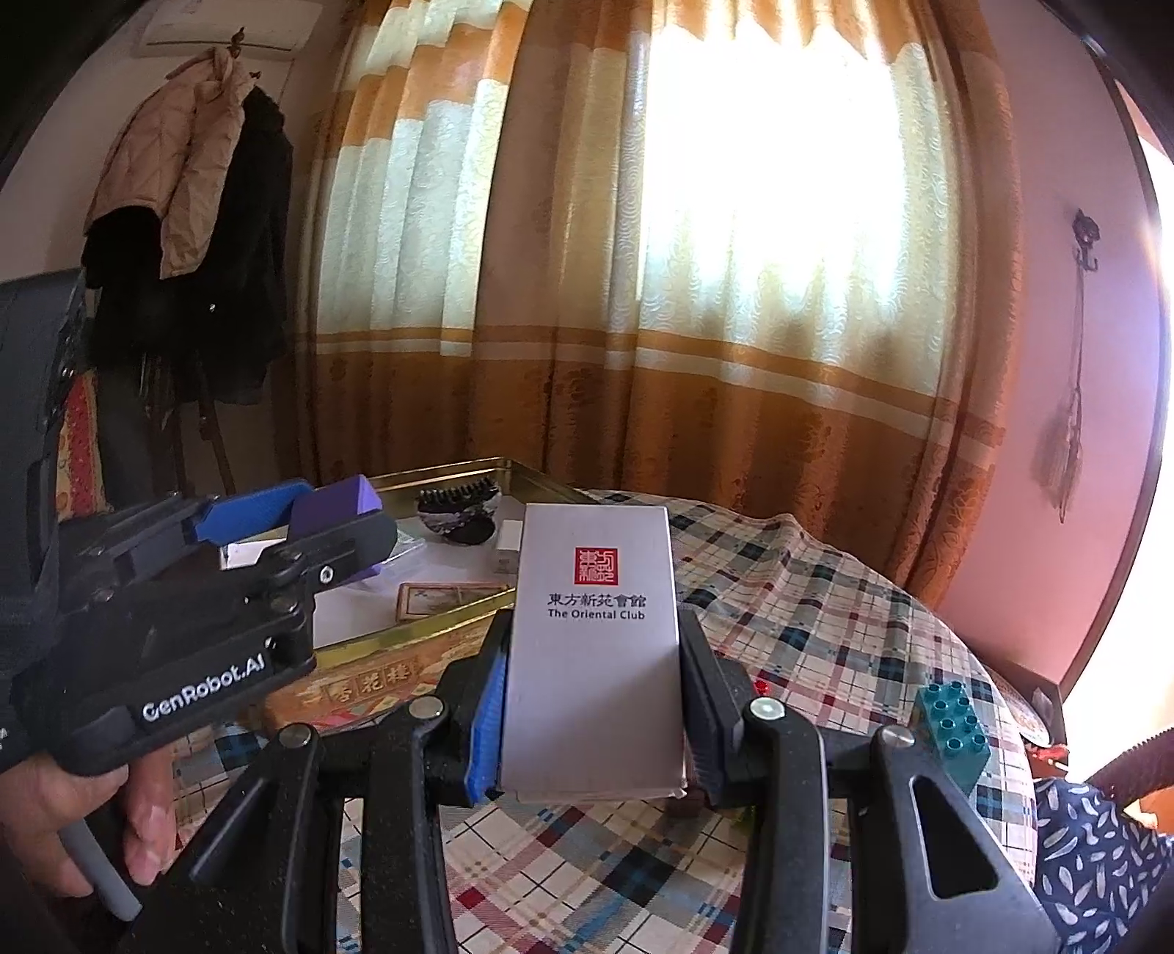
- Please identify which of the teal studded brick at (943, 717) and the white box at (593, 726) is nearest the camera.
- the white box
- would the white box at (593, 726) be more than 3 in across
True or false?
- false
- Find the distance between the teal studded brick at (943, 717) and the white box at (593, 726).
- 0.21 m
